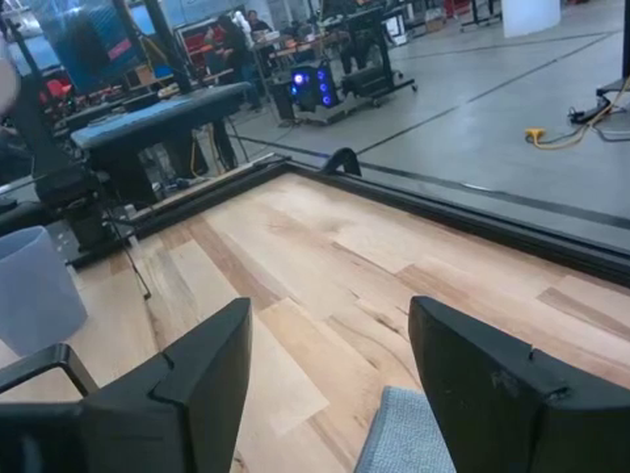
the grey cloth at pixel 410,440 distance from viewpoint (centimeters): 24.8
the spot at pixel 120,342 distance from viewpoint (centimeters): 45.3
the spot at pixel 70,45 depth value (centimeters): 106.2
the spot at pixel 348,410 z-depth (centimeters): 30.1
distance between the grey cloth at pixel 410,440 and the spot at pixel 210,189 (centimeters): 64.8
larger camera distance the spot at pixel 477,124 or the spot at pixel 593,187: spot at pixel 477,124
